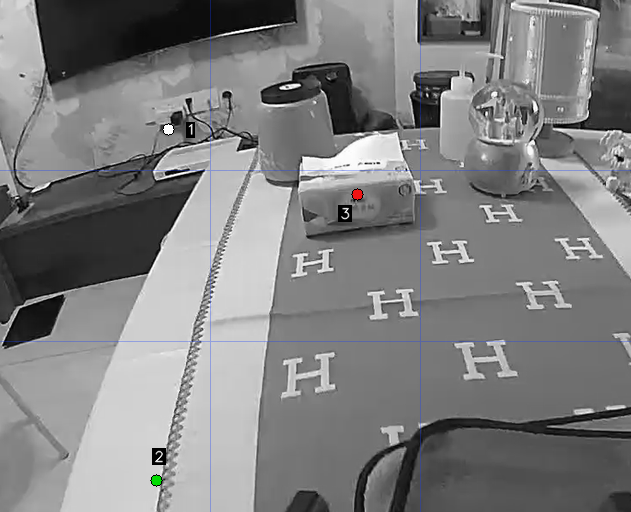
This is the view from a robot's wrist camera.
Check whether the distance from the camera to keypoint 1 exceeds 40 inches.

yep

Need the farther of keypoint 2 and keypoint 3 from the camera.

keypoint 3

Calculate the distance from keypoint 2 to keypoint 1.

approximately 80.8 inches

